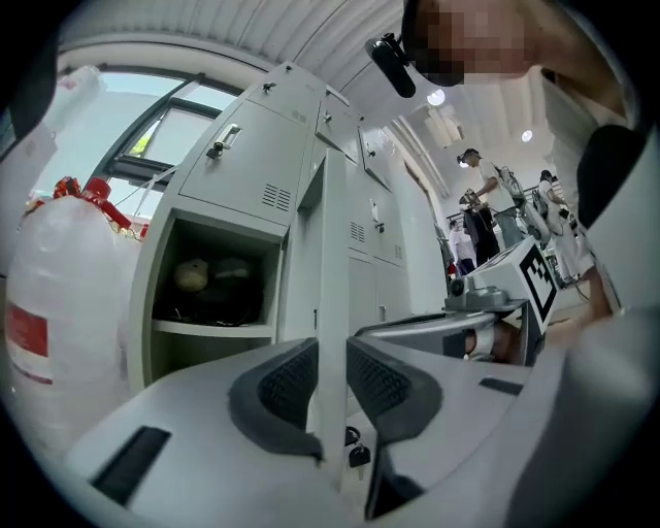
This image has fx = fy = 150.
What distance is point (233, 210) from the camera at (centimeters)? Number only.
28.5
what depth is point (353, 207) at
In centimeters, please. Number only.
54.1
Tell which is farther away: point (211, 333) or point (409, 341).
point (211, 333)
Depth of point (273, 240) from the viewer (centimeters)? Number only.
34.9
